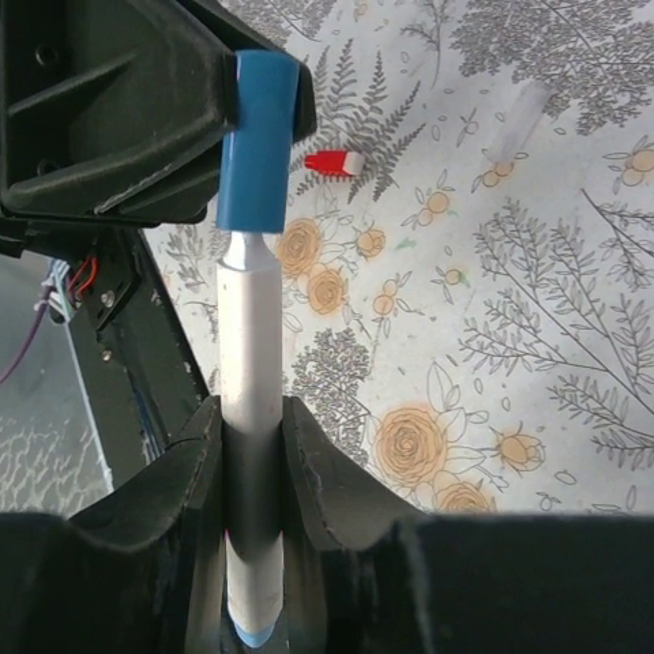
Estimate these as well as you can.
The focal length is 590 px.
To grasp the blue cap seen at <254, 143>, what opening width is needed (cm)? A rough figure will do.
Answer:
1 centimeter
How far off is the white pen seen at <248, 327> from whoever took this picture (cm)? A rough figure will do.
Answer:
11 centimeters
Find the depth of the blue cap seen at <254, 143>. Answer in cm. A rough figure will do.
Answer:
10 centimeters
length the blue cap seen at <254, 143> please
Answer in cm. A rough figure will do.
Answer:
3 centimeters
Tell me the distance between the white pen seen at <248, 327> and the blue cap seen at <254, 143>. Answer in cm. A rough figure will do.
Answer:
3 centimeters
